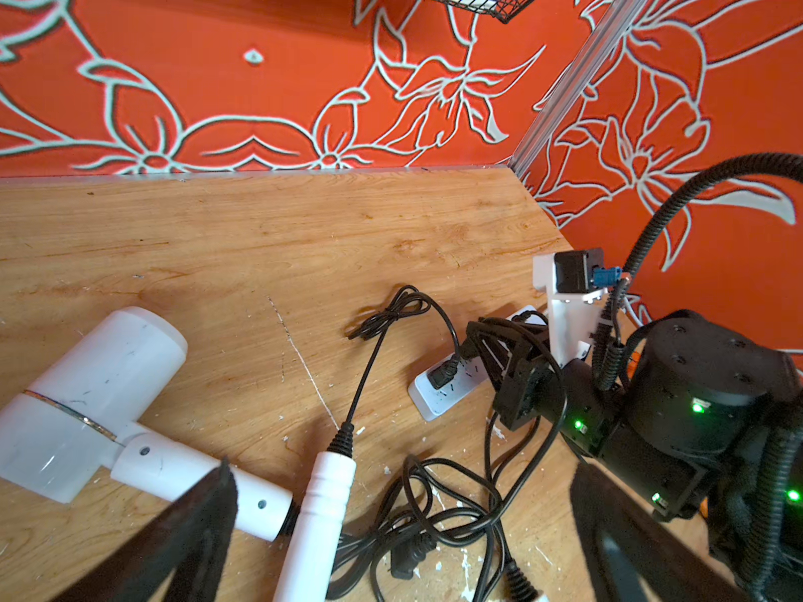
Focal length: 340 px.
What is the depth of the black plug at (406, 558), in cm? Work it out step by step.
Physical size ≈ 4.4 cm
Endpoints: (393, 576), (426, 532)
Size in pixels = √((426 - 393)² + (576 - 532)²) = 55 px
Depth = focal length · physical size / size in pixels = 340 · 4.4 / 55 = 27.2 cm
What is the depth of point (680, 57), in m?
0.538
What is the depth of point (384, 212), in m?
0.523
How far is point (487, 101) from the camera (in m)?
0.613
